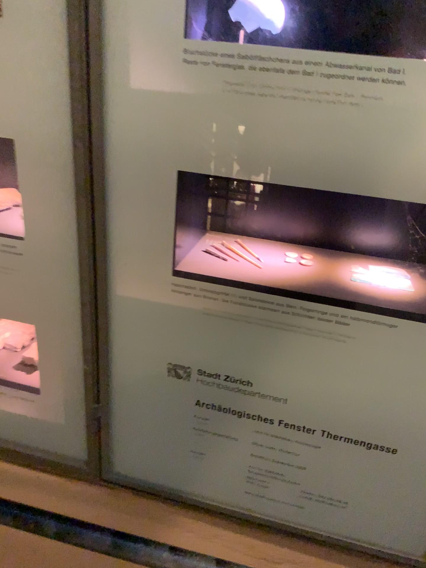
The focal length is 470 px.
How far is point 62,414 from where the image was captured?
2.83 ft

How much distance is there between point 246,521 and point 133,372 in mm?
358

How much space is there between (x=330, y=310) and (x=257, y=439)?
0.86 feet

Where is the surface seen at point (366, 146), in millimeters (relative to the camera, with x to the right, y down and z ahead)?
(178, -151, 545)

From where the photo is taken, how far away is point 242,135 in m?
0.57

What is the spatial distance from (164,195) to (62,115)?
0.58 ft

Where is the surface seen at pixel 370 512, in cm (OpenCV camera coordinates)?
(26, 38, 76)

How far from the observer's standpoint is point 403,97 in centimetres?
52

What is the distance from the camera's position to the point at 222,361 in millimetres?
719

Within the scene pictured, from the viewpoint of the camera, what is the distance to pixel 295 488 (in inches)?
31.0

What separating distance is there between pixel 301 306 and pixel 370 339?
0.10 m

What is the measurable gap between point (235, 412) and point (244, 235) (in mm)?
320

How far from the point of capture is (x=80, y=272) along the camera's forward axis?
28.2 inches

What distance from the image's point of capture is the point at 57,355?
2.64ft

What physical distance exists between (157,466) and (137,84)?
2.07ft

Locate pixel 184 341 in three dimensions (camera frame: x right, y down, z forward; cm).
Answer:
(-4, 10, 73)

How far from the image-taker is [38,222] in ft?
2.34

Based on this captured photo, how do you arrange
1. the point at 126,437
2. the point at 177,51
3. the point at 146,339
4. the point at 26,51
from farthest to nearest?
1. the point at 126,437
2. the point at 146,339
3. the point at 26,51
4. the point at 177,51

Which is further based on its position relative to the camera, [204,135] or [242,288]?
[242,288]

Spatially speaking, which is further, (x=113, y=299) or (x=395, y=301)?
(x=113, y=299)

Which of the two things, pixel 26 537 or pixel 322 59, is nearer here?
pixel 322 59

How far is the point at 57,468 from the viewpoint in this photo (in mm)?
917

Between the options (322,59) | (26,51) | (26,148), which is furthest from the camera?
(26,148)
